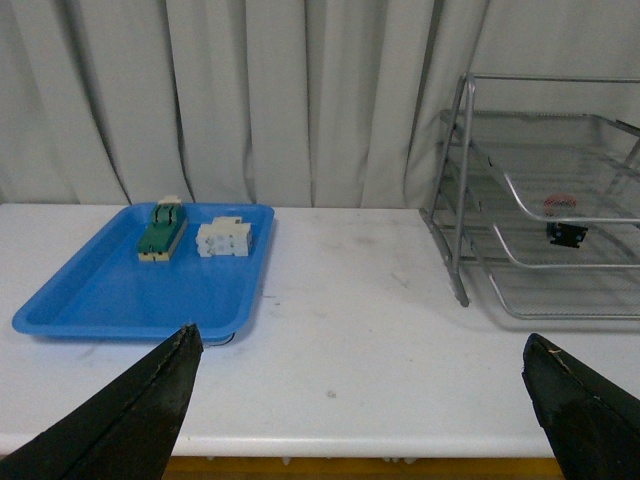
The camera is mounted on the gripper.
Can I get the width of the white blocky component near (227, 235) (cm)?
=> 8.0
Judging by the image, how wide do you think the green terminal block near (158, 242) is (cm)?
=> 5.2
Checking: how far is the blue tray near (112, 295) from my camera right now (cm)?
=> 53.2
